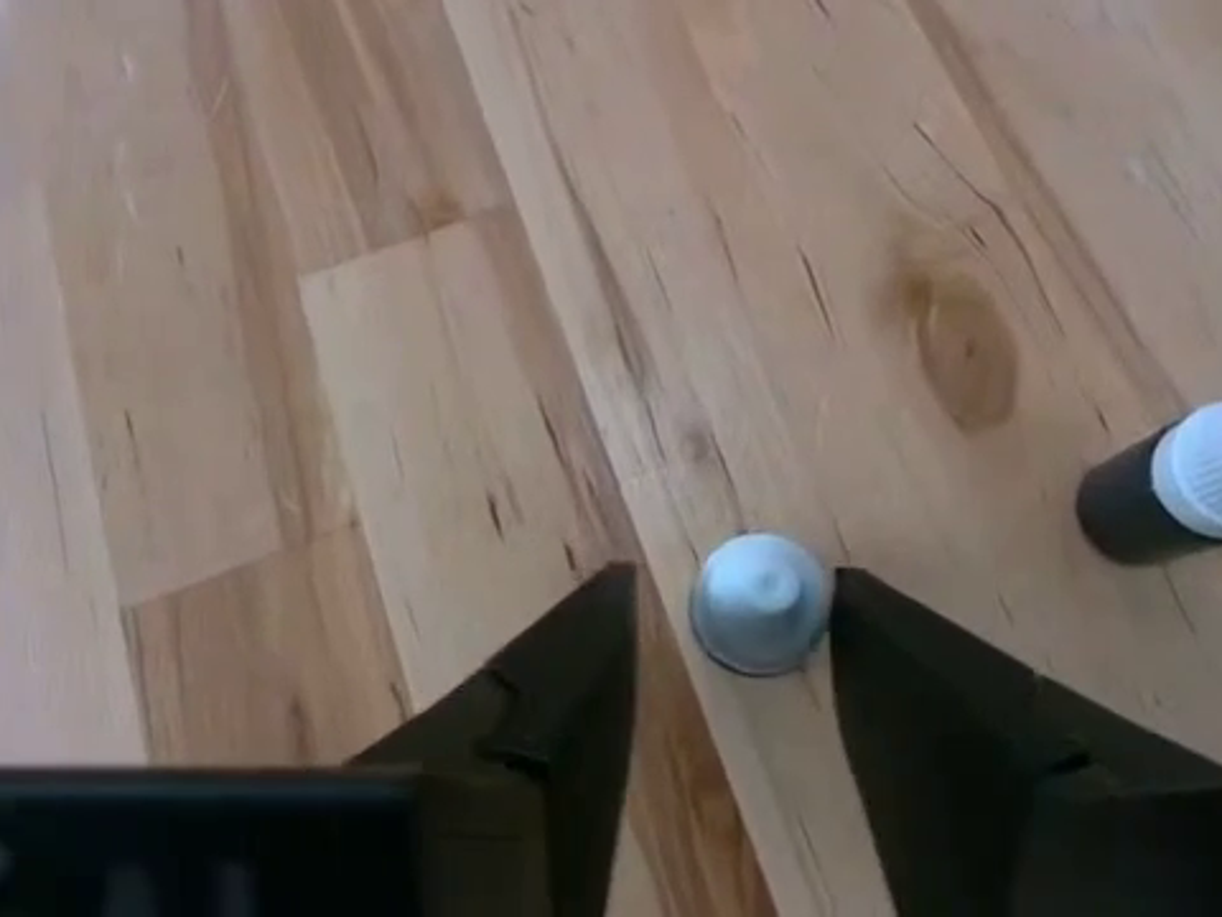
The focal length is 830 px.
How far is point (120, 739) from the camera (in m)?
0.135
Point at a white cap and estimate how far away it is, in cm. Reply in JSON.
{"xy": [759, 602], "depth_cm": 9.7}
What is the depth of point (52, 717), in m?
0.136
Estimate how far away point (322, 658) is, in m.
0.137
